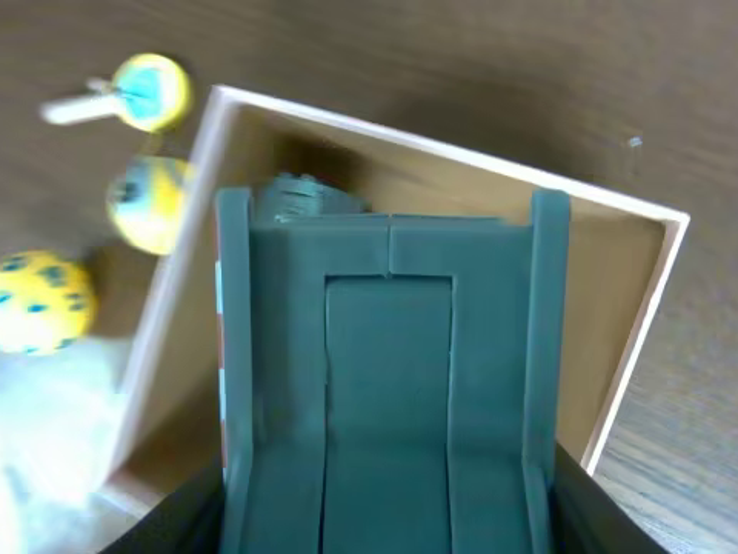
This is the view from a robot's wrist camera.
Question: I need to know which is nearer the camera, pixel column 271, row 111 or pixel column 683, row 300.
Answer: pixel column 271, row 111

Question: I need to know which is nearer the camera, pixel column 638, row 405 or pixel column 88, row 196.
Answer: pixel column 638, row 405

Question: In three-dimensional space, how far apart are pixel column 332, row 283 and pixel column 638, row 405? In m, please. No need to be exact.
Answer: 0.24 meters

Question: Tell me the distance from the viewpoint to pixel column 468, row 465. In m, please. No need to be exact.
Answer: 0.08 meters

